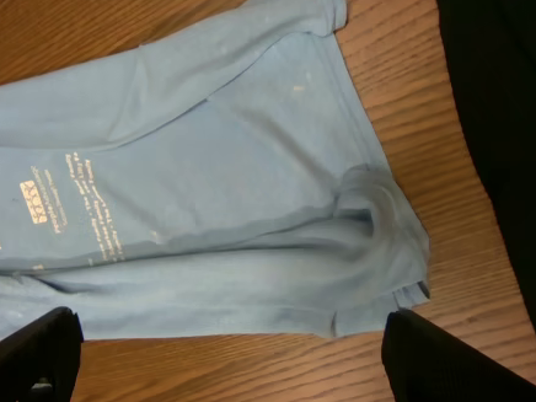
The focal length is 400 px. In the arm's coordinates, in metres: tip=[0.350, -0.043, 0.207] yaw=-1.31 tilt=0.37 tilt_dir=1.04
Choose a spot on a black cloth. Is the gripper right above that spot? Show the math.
Black cloth: at (534, 17)
Going straight down, the gripper lands at: (308, 183)
Offset right in the image: about 0.133 m
Offset up in the image: about 0.109 m
Image right, in the arm's axes = (cos(yaw), sin(yaw)) = (cos(-1.31), sin(-1.31)) = (0.258, -0.966)
Image up, in the arm's axes = (-sin(yaw), cos(yaw)) = (0.966, 0.258)
Move = offset right * image right + offset up * image up = 0.133 * (0.258, -0.966) + 0.109 * (0.966, 0.258) = (0.140, -0.100) m
Goal = tip + move = (0.350, -0.043) + (0.140, -0.100) = (0.490, -0.143) m
Distance to move = sqrt(0.140^2 + (-0.100)^2) = 0.172 m
Lined up (within 0.02 m)? 0.172 >= 0.02, so no
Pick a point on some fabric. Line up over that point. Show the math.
Fabric: at (151, 187)
Going straight down, the gripper lands at: (308, 183)
Offset right in the image: about -0.130 m
Offset up in the image: about -0.011 m
Image right, in the arm's axes = (cos(yaw), sin(yaw)) = (cos(-1.31), sin(-1.31)) = (0.258, -0.966)
Image up, in the arm's axes = (-sin(yaw), cos(yaw)) = (0.966, 0.258)
Move = offset right * image right + offset up * image up = -0.130 * (0.258, -0.966) + (-0.011) * (0.966, 0.258) = (-0.044, 0.123) m
Goal = tip + move = (0.350, -0.043) + (-0.044, 0.123) = (0.306, 0.080) m
Distance to move = sqrt((-0.044)^2 + 0.123^2) = 0.131 m
Lined up to begin with (within 0.02 m)? 0.131 >= 0.02, so no
